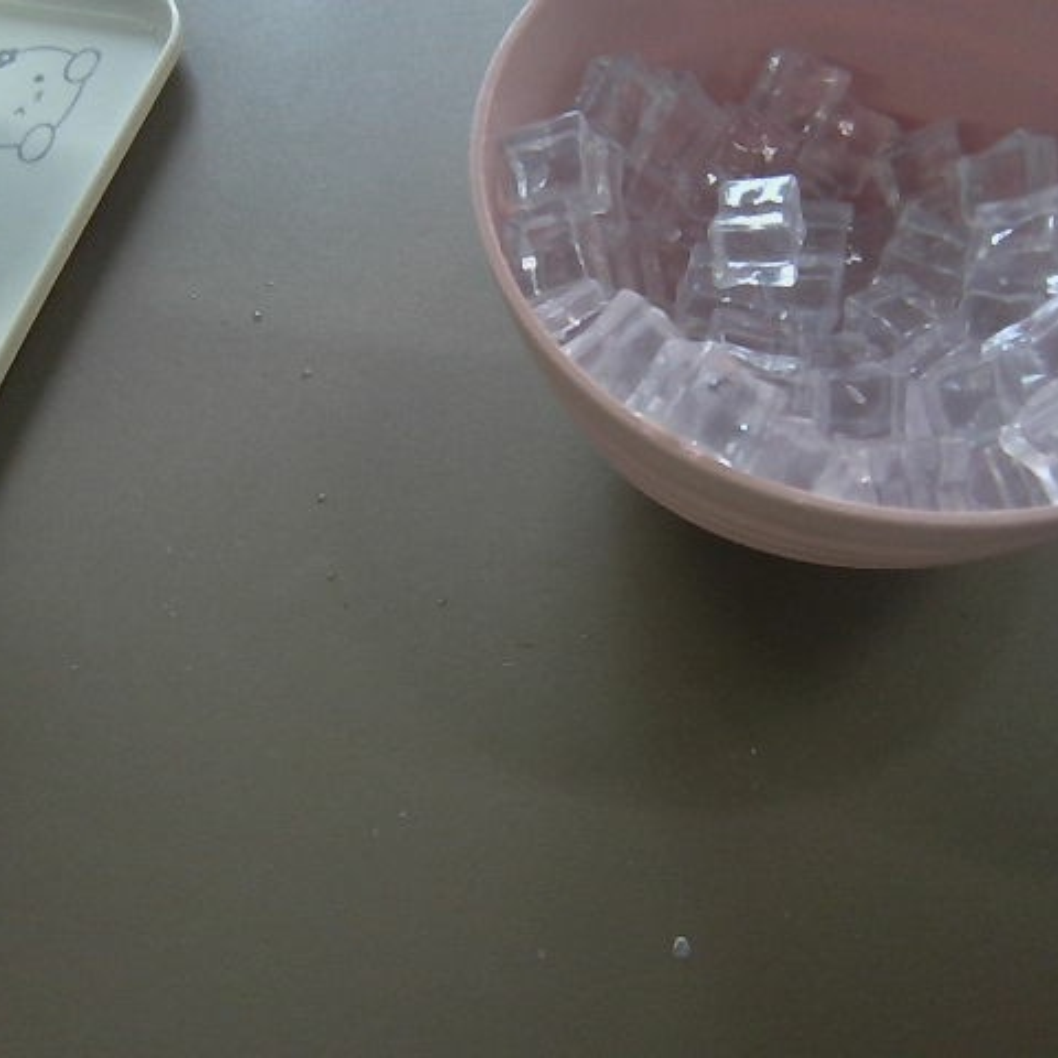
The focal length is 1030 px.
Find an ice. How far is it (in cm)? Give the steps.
Pixel: (759, 230)
Opposite edges: (708, 232), (803, 229)
Apparent size = sqrt((803 - 708)**2 + (232 - 229)**2) = 95 px
True size ~ 2.5 cm
Distance from the camera = focal length * true size / apparent size = 1030 * 2.5 / 95 = 27.1 cm
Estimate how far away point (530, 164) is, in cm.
25.5
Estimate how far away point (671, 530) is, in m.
0.305
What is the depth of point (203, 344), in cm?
34.4
